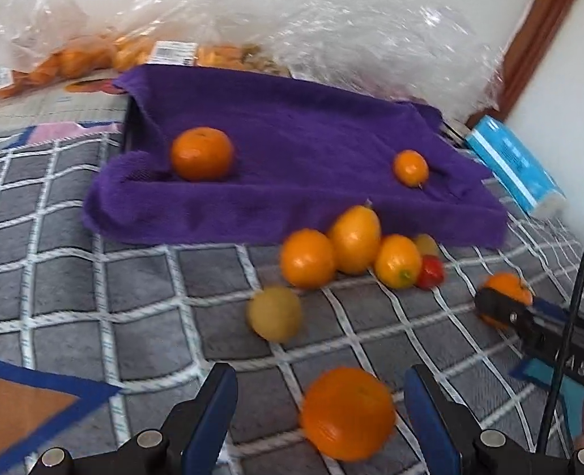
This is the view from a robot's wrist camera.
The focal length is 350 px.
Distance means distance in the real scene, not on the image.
Going straight from pixel (181, 113) to pixel (510, 179) covers 41.4 cm.
Going straight from pixel (224, 160) to pixel (430, 352) covers 17.6 cm.
Going straight from pixel (237, 1) to pixel (121, 203) covers 33.8 cm.
In this image, the depth of pixel (181, 113) is roughly 29.5 cm.
From the lens, pixel (369, 311) is about 19.8 cm away.
Seen from the camera, pixel (510, 179) lies at a depth of 40.7 cm.
The range from the camera to pixel (430, 352) is 18.7 cm.
